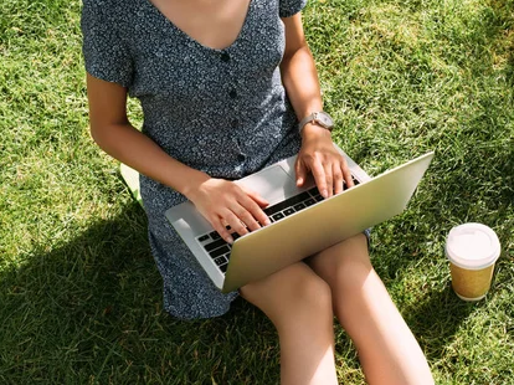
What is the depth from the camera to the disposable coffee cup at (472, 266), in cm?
308.8
